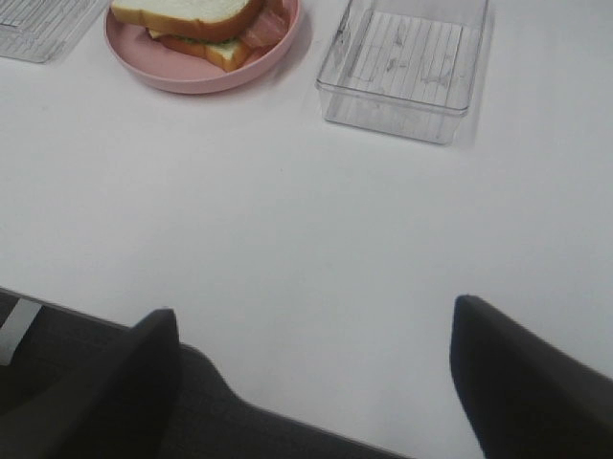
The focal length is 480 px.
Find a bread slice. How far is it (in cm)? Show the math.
Position in the image: (215, 21)
Edge pixels: (120, 21), (252, 21)
Apparent span = 252 - 120 = 132 px
Actual span ≈ 13.7 cm
Distance from the camera = focal length × actual span / apparent span = 480 × 13.7 / 132 = 49.8 cm
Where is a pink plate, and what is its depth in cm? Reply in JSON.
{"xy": [165, 69], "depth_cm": 48.4}
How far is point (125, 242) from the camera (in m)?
0.39
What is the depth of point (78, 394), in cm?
7.8
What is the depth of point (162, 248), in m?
0.39
